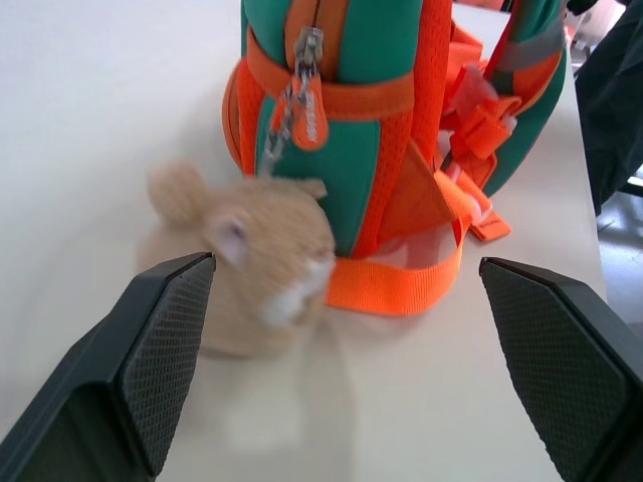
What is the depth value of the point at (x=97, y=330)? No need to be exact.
7 centimeters
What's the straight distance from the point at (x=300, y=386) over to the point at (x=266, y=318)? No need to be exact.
4 centimeters
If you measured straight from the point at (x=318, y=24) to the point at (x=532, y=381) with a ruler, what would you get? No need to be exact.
12 centimeters
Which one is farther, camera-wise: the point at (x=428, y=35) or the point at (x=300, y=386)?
The point at (x=300, y=386)
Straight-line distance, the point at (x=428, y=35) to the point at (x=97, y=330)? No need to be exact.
13 centimeters
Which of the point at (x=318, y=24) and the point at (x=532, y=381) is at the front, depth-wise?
The point at (x=532, y=381)
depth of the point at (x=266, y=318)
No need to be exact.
15 centimeters
